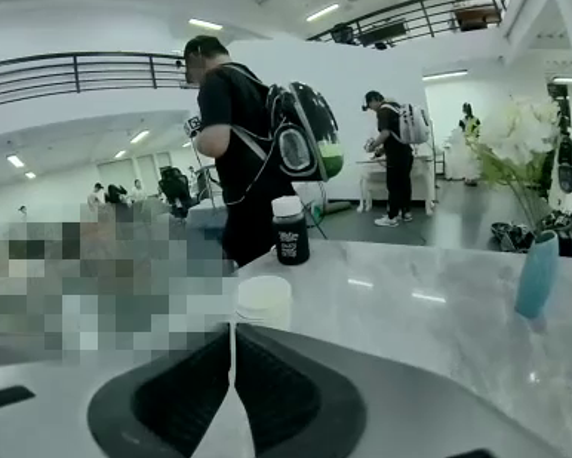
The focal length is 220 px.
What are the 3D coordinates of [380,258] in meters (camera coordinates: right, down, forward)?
(0.219, 0.069, 0.521)

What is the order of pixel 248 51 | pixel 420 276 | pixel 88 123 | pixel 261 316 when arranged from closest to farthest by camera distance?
pixel 261 316 < pixel 420 276 < pixel 88 123 < pixel 248 51

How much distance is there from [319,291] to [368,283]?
0.10 metres

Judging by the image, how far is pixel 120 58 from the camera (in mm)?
2712

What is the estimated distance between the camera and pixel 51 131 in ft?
7.13

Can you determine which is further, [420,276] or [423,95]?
[423,95]

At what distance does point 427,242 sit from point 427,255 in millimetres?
1971

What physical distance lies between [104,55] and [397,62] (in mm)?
4839

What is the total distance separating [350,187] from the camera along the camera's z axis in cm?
355.8

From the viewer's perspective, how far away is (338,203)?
3.73 meters

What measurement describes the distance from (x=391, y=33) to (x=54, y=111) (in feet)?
20.83

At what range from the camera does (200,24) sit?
3.88 metres

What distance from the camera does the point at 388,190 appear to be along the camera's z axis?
8.815 feet

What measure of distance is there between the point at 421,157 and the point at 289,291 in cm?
310.3

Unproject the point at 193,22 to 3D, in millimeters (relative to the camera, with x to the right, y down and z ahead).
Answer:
(-1907, -4872, 3747)

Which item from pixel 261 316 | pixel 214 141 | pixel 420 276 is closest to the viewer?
pixel 261 316

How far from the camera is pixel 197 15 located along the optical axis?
3666 mm

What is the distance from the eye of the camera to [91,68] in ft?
7.69

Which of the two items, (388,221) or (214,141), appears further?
(388,221)

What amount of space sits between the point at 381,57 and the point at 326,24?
280.7 centimetres

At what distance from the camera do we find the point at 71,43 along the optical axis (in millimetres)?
1946

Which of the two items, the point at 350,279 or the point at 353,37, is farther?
the point at 353,37

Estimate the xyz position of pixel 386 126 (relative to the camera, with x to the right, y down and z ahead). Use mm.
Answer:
(1179, -1135, 2411)
